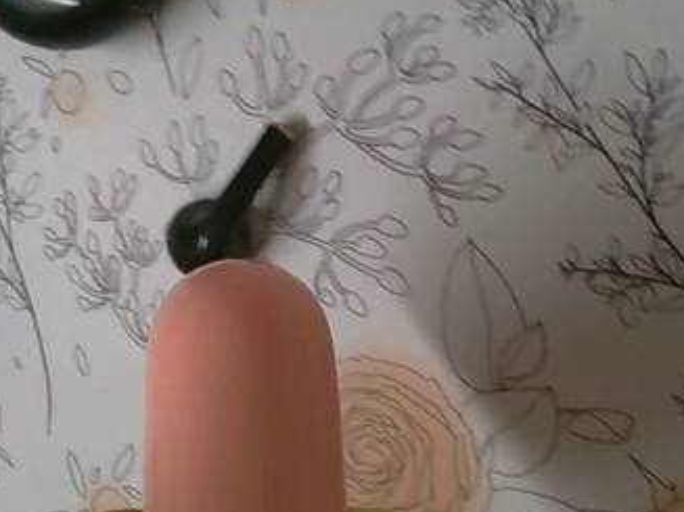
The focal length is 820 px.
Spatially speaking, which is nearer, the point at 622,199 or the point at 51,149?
the point at 622,199

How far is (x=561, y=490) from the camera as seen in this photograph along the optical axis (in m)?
0.142

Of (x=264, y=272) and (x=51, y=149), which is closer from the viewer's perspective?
(x=264, y=272)

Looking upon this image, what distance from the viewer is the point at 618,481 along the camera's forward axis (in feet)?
0.454

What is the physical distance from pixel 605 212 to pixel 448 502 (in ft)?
0.189

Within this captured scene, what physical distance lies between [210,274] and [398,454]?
2.97 inches

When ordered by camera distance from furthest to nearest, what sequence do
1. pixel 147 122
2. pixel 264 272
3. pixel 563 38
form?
pixel 147 122 > pixel 563 38 > pixel 264 272

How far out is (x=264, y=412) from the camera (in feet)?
0.262

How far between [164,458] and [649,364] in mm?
85

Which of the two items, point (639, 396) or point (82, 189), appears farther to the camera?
point (82, 189)

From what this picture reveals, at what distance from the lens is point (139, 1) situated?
145mm

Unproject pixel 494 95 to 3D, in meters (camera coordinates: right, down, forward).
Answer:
(0.024, -0.026, 0.136)

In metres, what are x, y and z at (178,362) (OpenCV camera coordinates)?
(-0.017, 0.011, 0.083)

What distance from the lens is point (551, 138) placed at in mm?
134

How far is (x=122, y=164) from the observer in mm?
165

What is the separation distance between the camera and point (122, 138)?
16.4 centimetres

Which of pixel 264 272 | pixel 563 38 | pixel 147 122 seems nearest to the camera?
pixel 264 272

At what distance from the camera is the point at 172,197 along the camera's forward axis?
16.2 centimetres

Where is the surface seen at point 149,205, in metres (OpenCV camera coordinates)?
(-0.040, -0.010, 0.164)

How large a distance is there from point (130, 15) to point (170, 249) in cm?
4.4

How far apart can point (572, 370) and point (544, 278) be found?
0.016m

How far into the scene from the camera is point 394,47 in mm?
141
